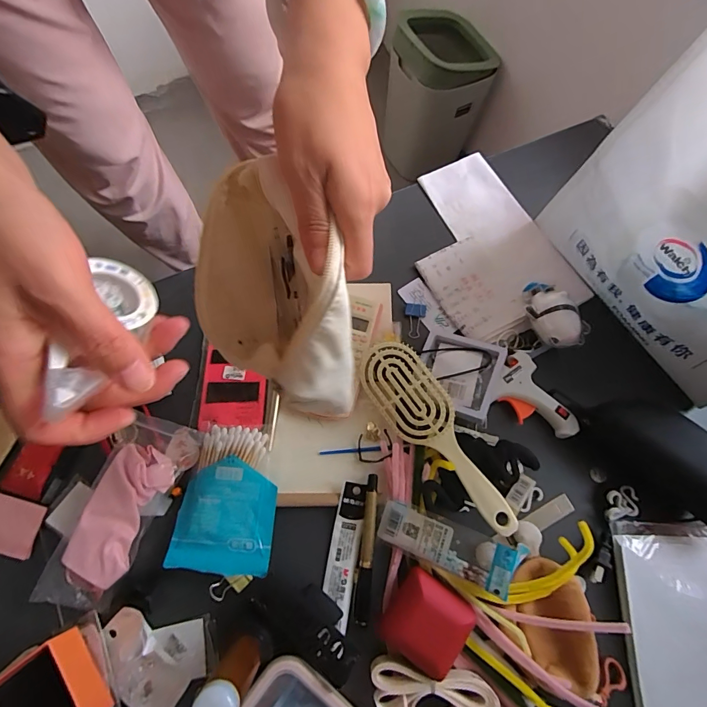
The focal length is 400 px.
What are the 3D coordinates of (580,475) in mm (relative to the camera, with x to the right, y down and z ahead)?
(259, 139, 450)

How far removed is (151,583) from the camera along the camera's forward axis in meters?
0.375

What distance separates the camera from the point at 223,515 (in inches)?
15.45

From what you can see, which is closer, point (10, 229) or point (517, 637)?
point (10, 229)

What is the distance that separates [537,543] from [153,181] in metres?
0.704

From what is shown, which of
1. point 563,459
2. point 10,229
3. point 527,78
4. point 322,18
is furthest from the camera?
point 527,78

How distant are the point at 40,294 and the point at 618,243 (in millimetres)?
513

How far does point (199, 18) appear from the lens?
460mm

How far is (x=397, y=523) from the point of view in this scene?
40.2cm

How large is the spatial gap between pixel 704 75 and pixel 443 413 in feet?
1.178

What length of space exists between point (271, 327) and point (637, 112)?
415 millimetres

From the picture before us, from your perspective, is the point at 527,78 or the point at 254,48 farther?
the point at 527,78

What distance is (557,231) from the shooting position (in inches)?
20.72

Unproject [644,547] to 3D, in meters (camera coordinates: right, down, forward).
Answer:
(0.300, 0.201, 0.408)

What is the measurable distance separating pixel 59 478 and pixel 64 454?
0.026 m

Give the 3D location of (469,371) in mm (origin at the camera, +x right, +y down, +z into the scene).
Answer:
(133, 20, 452)

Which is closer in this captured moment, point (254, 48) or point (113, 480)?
point (113, 480)

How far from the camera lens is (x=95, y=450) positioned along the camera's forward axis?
0.442m

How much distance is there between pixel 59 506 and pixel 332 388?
351 mm

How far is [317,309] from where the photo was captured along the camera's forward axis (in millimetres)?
230

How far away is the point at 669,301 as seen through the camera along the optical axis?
40.7 cm

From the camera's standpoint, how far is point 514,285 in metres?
0.515

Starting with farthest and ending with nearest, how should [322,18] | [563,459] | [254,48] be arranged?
[254,48] > [563,459] > [322,18]
